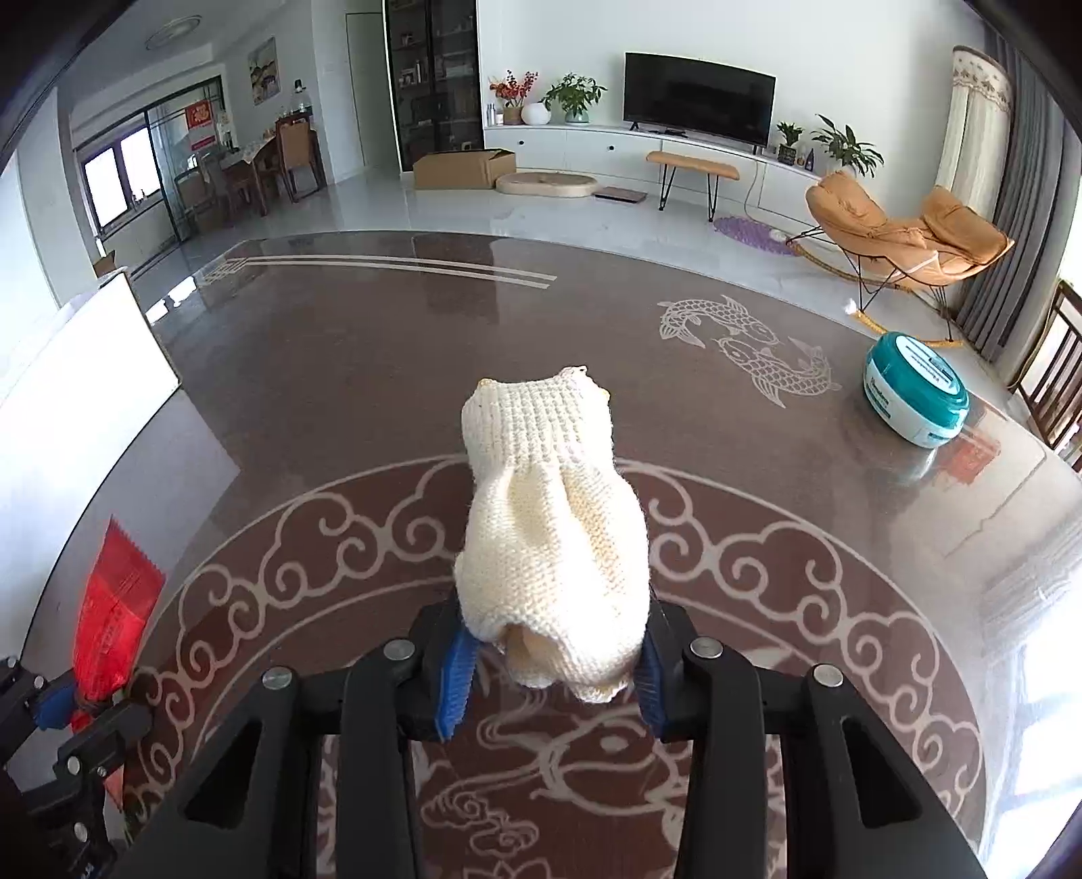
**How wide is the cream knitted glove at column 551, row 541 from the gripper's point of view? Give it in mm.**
42

